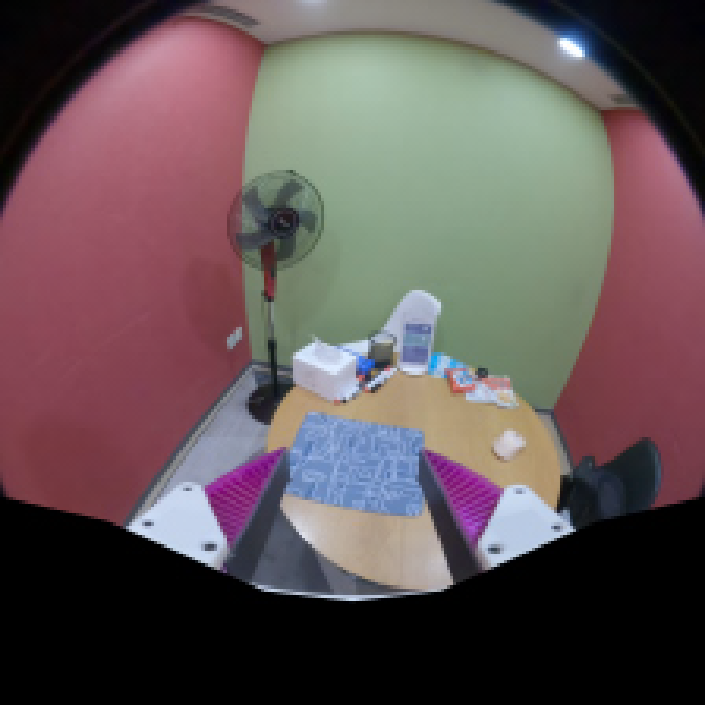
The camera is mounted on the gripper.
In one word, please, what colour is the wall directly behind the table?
Green
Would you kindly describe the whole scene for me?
A gripper reaches towards a rounded wooden table in a small room with painted walls. On the table are a patterned mat, a white box, some pens, a tall white item with a label and a few colourful packets. A fan stands to the left, and a chair is partly visible on the right.
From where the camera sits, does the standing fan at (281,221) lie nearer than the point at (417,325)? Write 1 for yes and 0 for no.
0
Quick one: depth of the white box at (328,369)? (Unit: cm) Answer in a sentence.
Seen from the camera, the white box at (328,369) lies at a depth of 71 centimeters.
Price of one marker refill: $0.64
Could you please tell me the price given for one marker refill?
One marker refill costs $0.64.
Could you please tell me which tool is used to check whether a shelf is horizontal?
A spirit level.
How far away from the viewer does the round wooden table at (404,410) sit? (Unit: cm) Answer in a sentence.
The range from the camera to the round wooden table at (404,410) is 73 centimeters.
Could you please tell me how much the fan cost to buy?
I can't tell from the photo.
